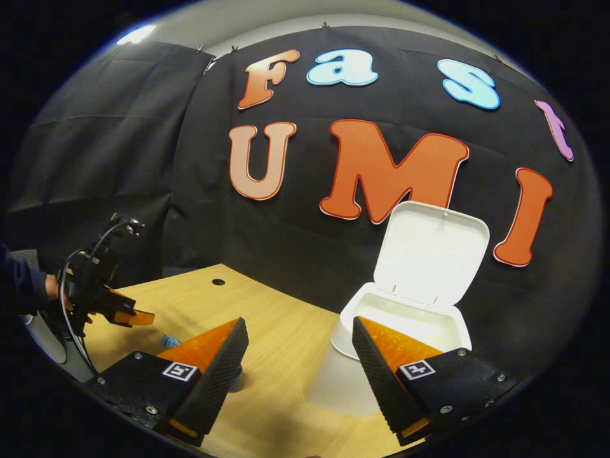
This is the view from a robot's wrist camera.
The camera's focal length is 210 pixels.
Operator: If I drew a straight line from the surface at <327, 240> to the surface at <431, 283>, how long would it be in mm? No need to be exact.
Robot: about 298 mm
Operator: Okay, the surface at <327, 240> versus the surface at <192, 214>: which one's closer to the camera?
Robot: the surface at <327, 240>
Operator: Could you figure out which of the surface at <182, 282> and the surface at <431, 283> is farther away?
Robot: the surface at <182, 282>
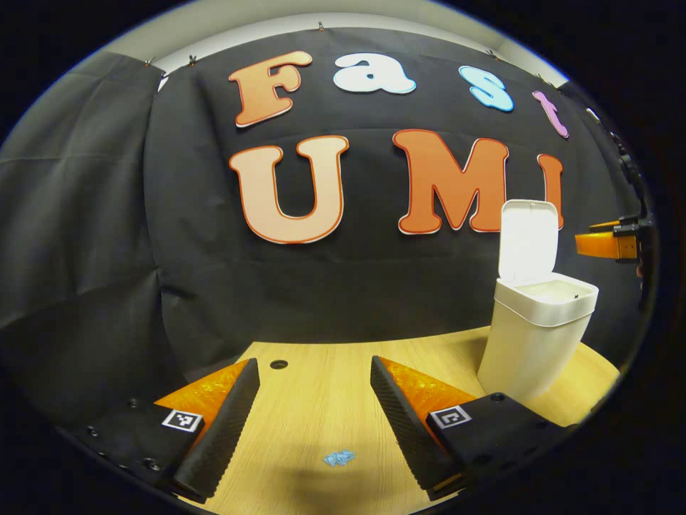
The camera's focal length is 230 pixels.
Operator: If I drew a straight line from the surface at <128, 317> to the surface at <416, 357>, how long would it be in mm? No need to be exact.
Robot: about 762 mm
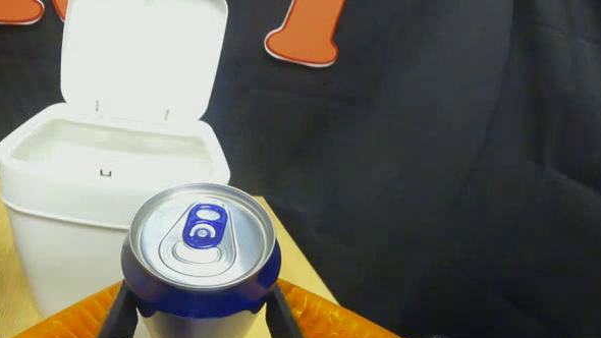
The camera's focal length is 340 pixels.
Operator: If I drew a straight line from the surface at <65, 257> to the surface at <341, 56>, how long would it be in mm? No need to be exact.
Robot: about 581 mm
